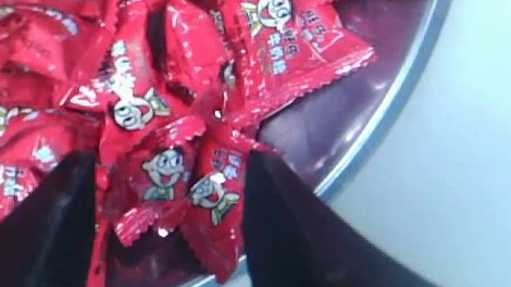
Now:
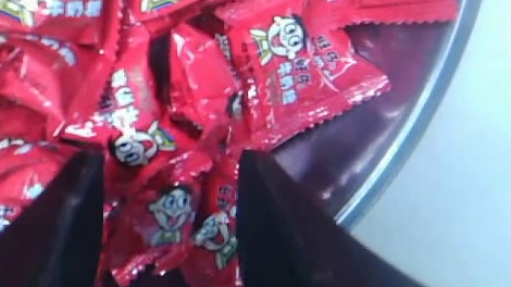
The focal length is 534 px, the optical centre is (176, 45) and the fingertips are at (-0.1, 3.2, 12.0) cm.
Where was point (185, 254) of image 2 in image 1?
[183, 213]
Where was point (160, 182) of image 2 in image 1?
[156, 144]
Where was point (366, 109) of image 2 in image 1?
[354, 79]
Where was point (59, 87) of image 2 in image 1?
[63, 54]
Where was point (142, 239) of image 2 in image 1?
[137, 195]
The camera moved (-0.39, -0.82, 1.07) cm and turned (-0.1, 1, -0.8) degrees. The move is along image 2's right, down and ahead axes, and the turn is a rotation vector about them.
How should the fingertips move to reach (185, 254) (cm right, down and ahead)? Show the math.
In image 1: (183, 213)
Lens distortion: small
With the camera's turn undone = (183, 213) rotated by (0.1, -1, 0.8) degrees = (171, 212)
Shift in y = 212 - 254 = -42 px
Pixels from centre = 212 - 45 = 167 px
Depth = (focal length * move down - pixels from centre * move ahead) / shift = (534 * (-0.82) - 167 * 1.07) / (-42) = (-437.88 - 178.69) / (-42) = -616.57 / (-42) = 14.7 cm
Right of the camera = (x - centre x) * depth / focal length = (185 - 176) * 14.7 / 534 = 0.2 cm
Down from the camera = (y - centre y) * depth / focal length = (254 - 45) * 14.7 / 534 = 5.8 cm
From the fingertips = (right, down, depth) - fingertips = (0.2, 5.8, 14.7) - (-0.1, 3.2, 12.0) = (0.3, 2.6, 2.7) cm
Between the fingers? no
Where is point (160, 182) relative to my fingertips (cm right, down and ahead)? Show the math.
In image 1: (156, 144)
Lens distortion: small
With the camera's turn undone = (156, 144) rotated by (0.1, -1, 0.8) degrees = (145, 143)
Shift in y = 143 - 182 = -39 px
Pixels from centre = 143 - 45 = 98 px
Depth = (focal length * move down - pixels from centre * move ahead) / shift = (534 * (-0.82) - 98 * 1.07) / (-39) = (-437.88 - 104.86) / (-39) = -542.74 / (-39) = 13.9 cm
Right of the camera = (x - centre x) * depth / focal length = (160 - 176) * 13.9 / 534 = -0.4 cm
Down from the camera = (y - centre y) * depth / focal length = (182 - 45) * 13.9 / 534 = 3.6 cm
From the fingertips = (right, down, depth) - fingertips = (-0.4, 3.6, 13.9) - (-0.1, 3.2, 12.0) = (-0.3, 0.4, 1.9) cm
Between the fingers? no
